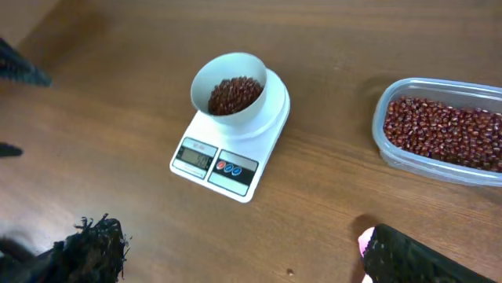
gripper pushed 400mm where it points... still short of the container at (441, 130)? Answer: no
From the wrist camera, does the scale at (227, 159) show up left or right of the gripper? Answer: left
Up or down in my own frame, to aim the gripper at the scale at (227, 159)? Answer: down
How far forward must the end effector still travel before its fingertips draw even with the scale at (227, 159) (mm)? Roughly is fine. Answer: 275mm
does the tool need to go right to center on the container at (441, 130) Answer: yes
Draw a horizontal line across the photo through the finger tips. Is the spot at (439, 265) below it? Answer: yes
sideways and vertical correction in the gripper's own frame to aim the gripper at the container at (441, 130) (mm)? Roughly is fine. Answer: 242mm right and 49mm down
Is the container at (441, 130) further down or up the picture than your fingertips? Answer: up
